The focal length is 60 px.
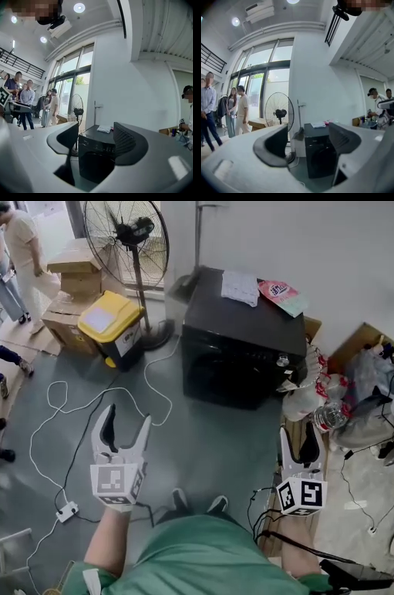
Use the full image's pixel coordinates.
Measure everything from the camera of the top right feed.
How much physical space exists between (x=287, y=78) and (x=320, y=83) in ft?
3.292

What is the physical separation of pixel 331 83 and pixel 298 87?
0.861 m

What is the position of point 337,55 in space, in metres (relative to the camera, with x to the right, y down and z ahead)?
(0.943, -1.015, 0.997)

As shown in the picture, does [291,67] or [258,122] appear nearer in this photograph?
[258,122]

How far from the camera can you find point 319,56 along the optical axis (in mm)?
1448

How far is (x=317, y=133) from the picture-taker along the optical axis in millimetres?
565

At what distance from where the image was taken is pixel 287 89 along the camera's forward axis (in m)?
1.710

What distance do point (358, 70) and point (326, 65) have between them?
53.01 inches

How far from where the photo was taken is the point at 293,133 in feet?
3.932

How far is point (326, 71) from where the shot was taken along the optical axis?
4.488 feet

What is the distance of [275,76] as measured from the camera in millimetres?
1818

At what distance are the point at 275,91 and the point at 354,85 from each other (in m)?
2.468

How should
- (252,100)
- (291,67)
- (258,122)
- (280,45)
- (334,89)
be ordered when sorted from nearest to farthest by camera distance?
(258,122) → (334,89) → (291,67) → (252,100) → (280,45)

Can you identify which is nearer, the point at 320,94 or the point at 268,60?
the point at 320,94

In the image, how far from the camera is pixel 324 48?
1487mm

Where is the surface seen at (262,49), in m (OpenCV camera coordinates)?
(-1.700, -2.134, 2.099)

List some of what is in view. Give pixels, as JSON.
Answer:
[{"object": "washing machine", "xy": [320, 155]}]

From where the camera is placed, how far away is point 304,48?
1.535 meters
